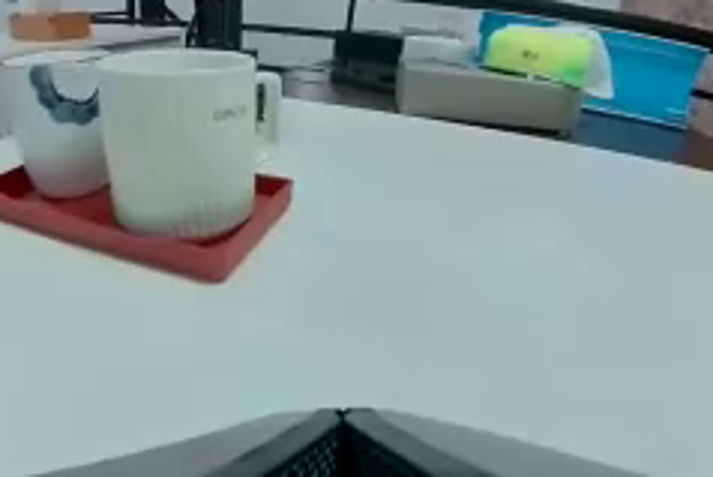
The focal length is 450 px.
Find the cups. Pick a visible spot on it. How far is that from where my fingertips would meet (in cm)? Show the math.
Where the fingertips would meet: pixel (315, 399), depth ≈ 10.7 cm
Cups: pixel (184, 142), depth ≈ 22.0 cm
Ahead = object depth − fingertip depth = 22.0 − 10.7 = 11.3 cm
Right of the fingertips ≈ -7.3 cm
Down from the fingertips ≈ -7.5 cm
Straight-line distance = √(ahead² + right² + down²) = √(11.3² + (-7.3)² + (-7.5)²) = 15.4 cm
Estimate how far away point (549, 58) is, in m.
0.551
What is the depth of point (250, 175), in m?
0.259
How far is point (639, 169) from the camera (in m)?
0.454
